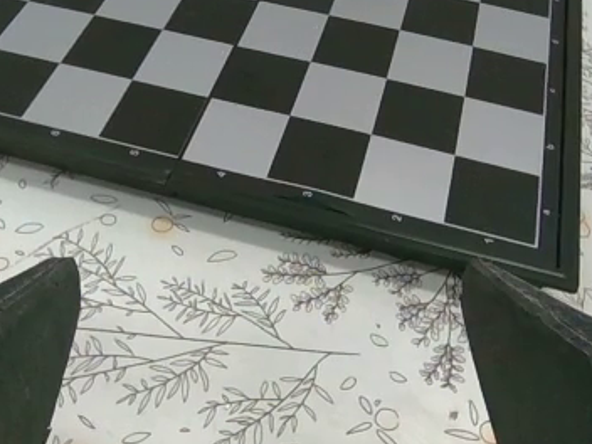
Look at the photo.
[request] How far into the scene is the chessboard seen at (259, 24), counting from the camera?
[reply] Approx. 31.4 cm
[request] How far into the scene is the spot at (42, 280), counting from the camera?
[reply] Approx. 12.8 cm
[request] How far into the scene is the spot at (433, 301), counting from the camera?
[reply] Approx. 25.8 cm
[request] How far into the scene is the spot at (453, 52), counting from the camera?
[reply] Approx. 31.0 cm
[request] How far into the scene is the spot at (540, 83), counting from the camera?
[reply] Approx. 30.2 cm
